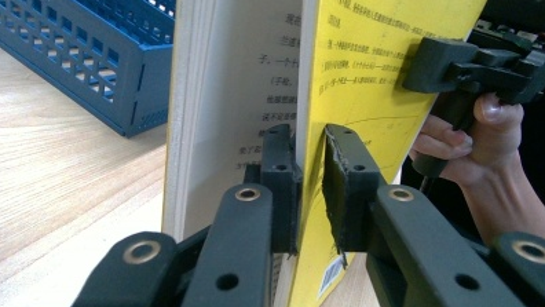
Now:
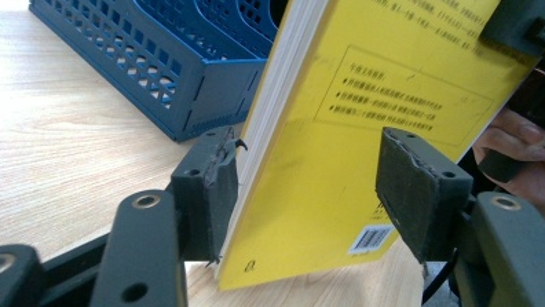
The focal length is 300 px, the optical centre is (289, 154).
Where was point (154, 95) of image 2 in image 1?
[95, 89]
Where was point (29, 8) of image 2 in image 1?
out of view
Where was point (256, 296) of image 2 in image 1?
hidden
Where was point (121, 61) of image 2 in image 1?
[52, 53]
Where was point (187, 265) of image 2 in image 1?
hidden
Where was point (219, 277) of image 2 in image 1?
hidden
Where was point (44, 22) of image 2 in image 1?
out of view
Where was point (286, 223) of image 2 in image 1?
hidden
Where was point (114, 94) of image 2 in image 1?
[50, 91]
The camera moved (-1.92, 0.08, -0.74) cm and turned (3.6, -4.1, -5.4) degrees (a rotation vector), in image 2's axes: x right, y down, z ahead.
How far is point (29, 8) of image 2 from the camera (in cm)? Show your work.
Same point in image 1: out of view, so can't triangulate
Depth ≈ 34.1 cm
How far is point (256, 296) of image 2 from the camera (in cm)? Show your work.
Same point in image 1: hidden, so can't triangulate
Depth ≈ 20.8 cm
